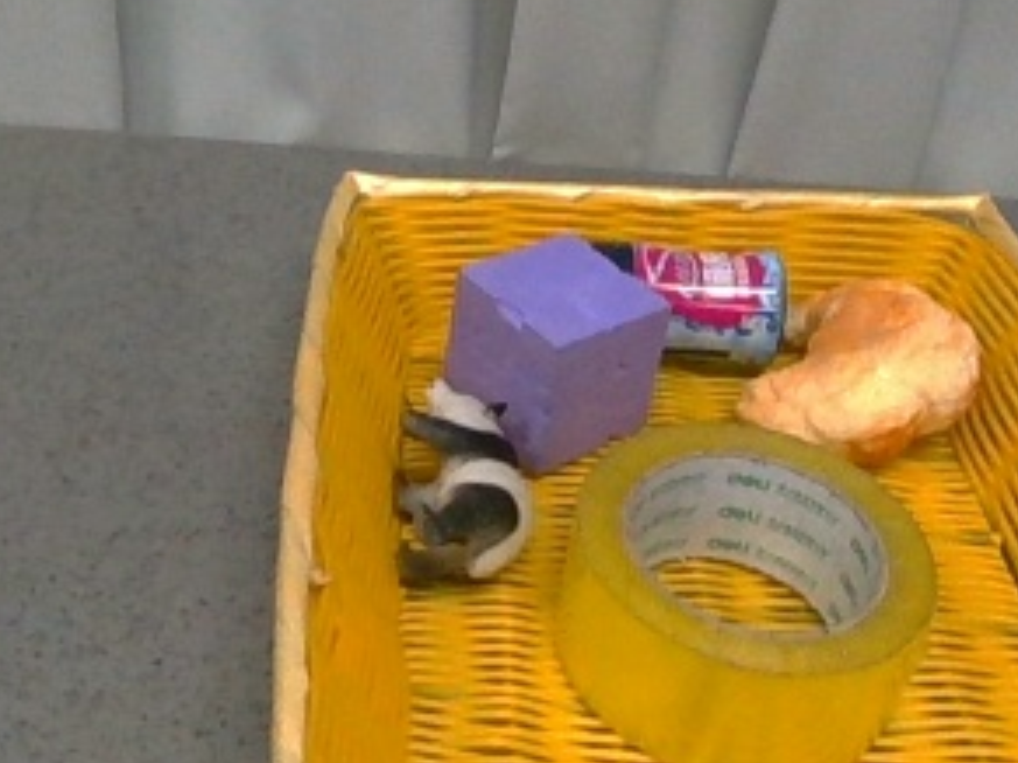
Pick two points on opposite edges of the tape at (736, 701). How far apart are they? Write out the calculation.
Real span ~ 10.6 cm
Edge pixels: (564, 569), (924, 642)
Apparent span = sqrt((924 - 564)**2 + (642 - 569)**2) = 367 px
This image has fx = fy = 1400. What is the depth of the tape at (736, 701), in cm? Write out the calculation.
Distance from the camera = focal length * real span / apparent span = 1400 * 10.6 / 367 = 40.4 cm
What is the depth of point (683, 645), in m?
0.395
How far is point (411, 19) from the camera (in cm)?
70.8
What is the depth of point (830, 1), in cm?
68.6
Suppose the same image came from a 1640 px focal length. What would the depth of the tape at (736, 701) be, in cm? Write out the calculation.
Distance from the camera = focal length * real span / apparent span = 1640 * 10.6 / 367 = 47.4 cm
